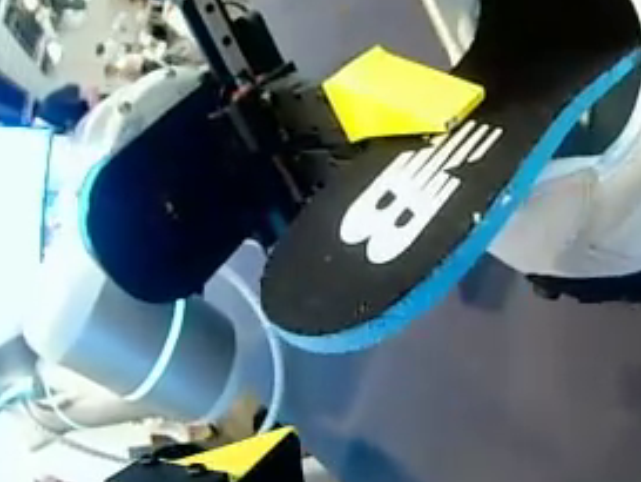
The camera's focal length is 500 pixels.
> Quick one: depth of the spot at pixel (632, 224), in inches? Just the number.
4.7
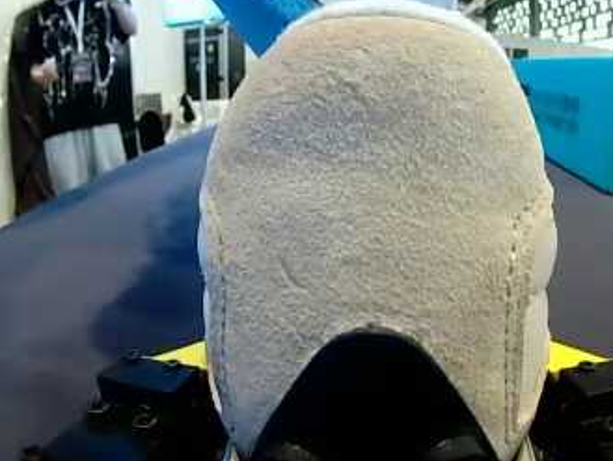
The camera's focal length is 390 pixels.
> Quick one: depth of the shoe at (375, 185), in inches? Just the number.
2.4
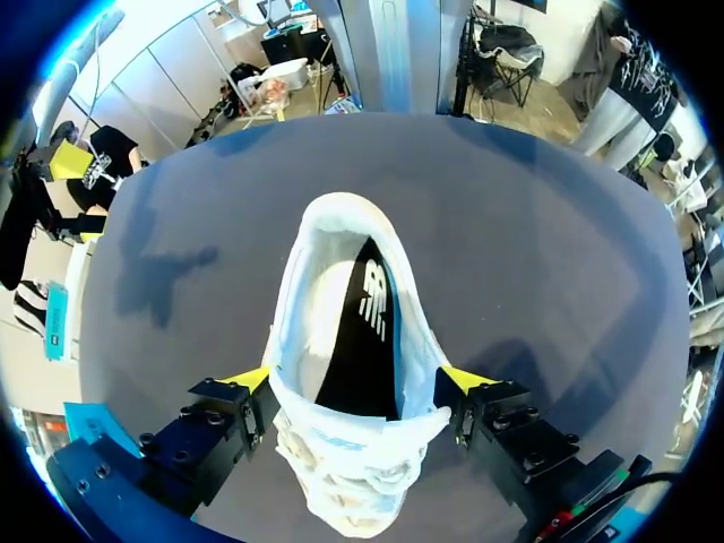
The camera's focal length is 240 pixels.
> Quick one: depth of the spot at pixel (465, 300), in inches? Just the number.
8.4
